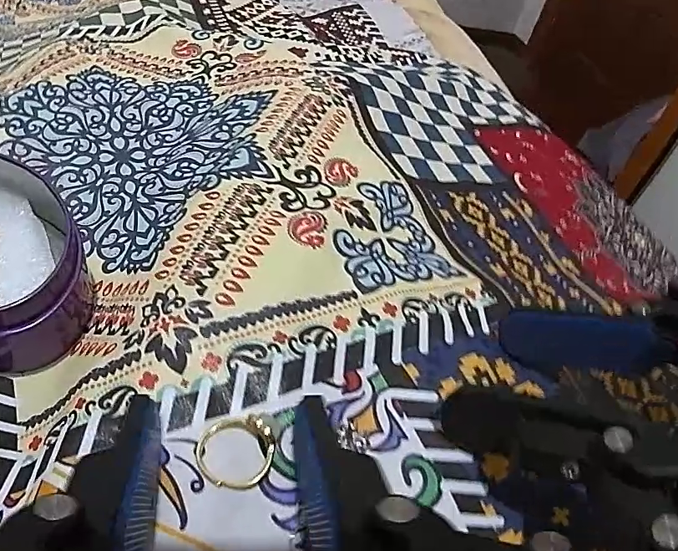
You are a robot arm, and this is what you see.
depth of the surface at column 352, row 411 135 mm
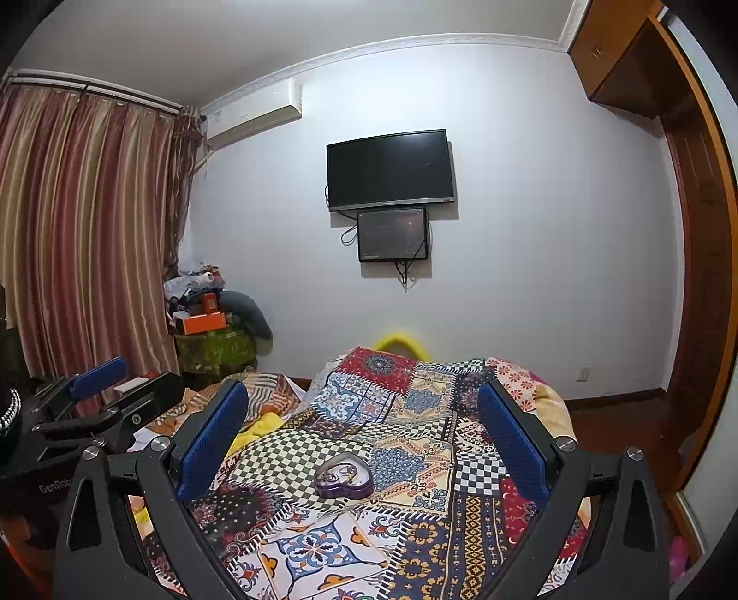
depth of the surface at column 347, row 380 861 mm
